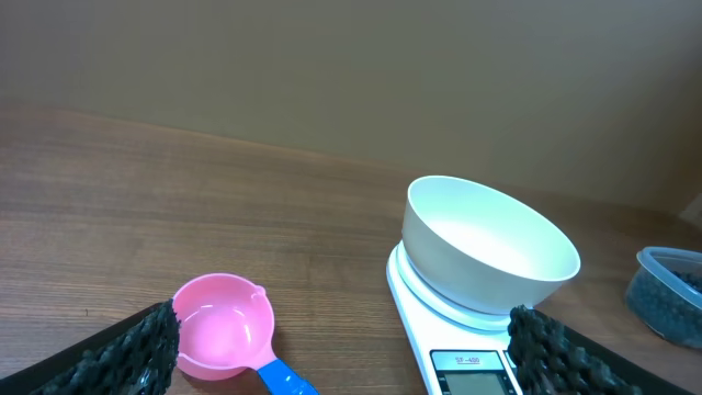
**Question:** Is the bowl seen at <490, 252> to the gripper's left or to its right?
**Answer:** right

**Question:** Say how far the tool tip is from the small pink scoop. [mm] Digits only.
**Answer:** 215

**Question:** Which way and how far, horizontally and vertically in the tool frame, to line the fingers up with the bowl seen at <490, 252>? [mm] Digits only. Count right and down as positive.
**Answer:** (156, 157)

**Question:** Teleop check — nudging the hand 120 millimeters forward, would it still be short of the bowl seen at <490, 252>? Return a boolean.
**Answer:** true

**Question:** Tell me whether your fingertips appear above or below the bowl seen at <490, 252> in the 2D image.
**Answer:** below

